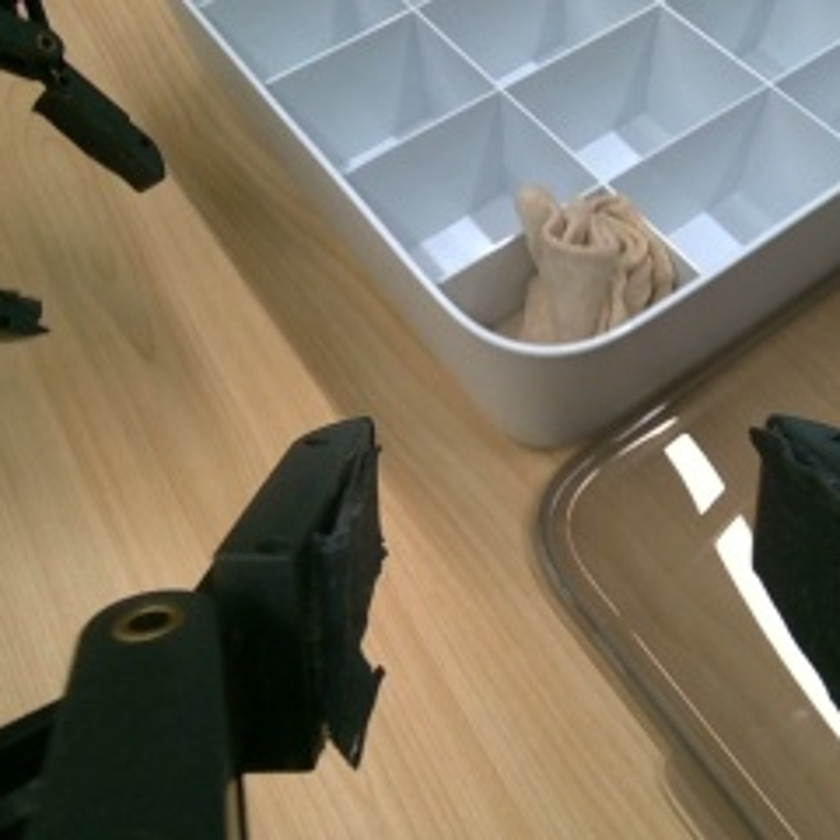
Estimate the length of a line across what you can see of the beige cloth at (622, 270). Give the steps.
Actual size: about 4.6 cm
Edges: (538, 264), (675, 275)
Apparent size = sqrt((675 - 538)^2 + (275 - 264)^2) = 137 px
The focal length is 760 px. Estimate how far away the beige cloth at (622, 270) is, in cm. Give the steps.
Distance from the camera = focal length * actual size / apparent size = 760 * 4.6 / 137 = 25.5 cm
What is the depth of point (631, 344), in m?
0.23
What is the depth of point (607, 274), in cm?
24.5
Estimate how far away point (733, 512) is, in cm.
26.8
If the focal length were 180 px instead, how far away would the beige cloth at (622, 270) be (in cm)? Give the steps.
Distance from the camera = focal length * actual size / apparent size = 180 * 4.6 / 137 = 6.0 cm
